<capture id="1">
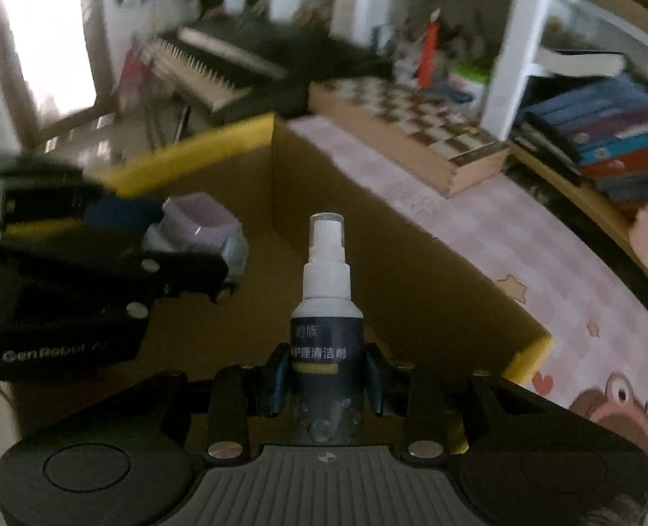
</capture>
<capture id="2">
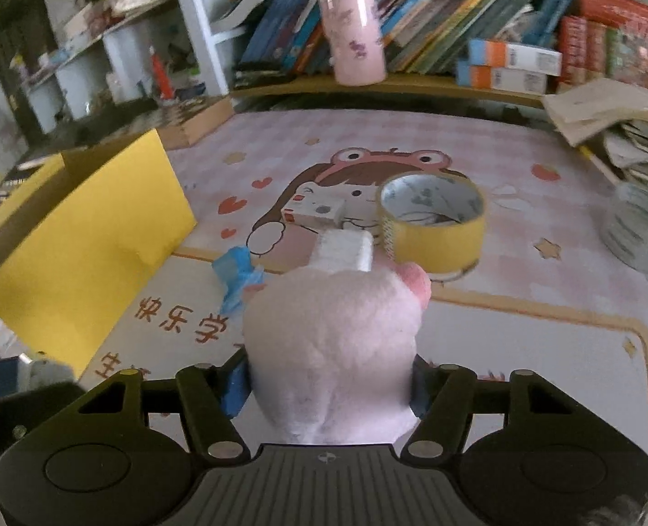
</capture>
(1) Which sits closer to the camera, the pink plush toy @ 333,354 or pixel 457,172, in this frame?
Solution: the pink plush toy @ 333,354
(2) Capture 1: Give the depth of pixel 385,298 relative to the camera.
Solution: 8.7 inches
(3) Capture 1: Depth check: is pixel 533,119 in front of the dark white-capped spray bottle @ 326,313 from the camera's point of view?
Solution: no
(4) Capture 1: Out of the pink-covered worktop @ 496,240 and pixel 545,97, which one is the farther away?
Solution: pixel 545,97
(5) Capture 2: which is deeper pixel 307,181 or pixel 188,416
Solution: pixel 307,181
